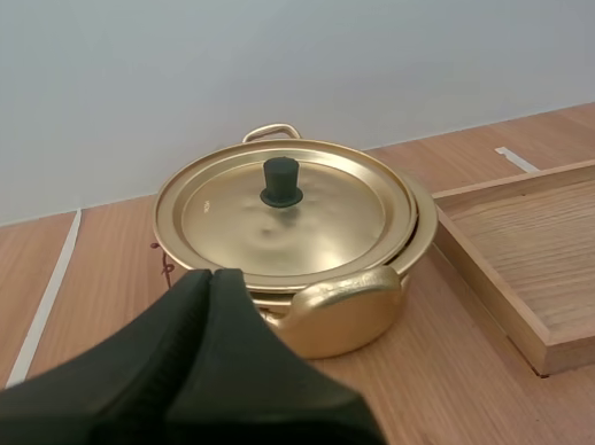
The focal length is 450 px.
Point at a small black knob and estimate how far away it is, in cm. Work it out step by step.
Location: (280, 194)
Edge pixels: (281, 157), (281, 207)
Span in the image = 207 - 157 = 50 px
True span ≈ 3.1 cm
Distance = focal length × true span / span in the image = 450 × 3.1 / 50 = 27.9 cm
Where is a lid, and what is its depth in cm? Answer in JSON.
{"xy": [299, 212], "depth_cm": 27.8}
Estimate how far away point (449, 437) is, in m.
0.221
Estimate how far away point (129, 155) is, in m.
0.473
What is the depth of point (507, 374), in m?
0.246
